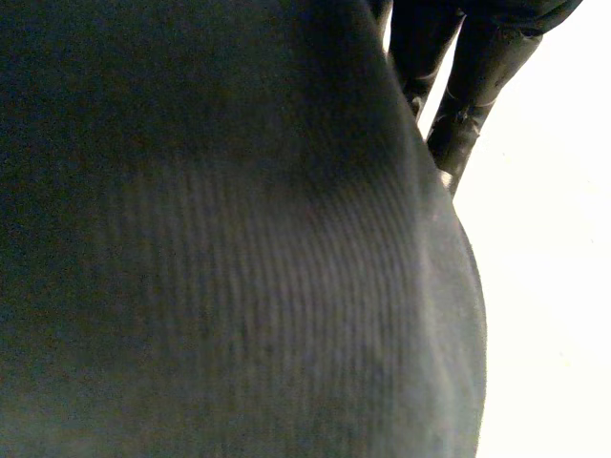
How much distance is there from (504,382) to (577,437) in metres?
0.083

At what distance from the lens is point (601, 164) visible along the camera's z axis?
1.563ft

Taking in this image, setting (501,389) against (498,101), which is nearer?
(501,389)

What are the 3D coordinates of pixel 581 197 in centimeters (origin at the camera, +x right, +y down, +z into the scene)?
(34.9, -3.6, 46.5)

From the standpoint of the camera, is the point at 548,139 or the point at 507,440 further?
the point at 548,139

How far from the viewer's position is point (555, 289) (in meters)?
0.433

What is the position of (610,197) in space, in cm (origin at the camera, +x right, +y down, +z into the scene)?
(38.3, -3.6, 46.3)

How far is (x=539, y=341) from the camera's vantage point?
0.417 metres

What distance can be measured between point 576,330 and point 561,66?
363 mm

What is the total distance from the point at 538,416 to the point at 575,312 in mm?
123

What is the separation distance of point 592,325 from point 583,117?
274 millimetres

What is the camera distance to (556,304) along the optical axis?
42.8 centimetres

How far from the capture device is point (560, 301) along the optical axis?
428mm

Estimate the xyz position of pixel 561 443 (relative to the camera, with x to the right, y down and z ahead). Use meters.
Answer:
(0.269, 0.225, 0.386)

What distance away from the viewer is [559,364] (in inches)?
16.08

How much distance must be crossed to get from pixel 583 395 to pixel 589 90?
0.395m

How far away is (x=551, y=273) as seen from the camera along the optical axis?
0.438 m

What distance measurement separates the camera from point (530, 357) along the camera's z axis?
16.23 inches

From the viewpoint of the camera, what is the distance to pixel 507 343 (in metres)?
0.418

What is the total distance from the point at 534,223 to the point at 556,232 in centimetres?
2.7
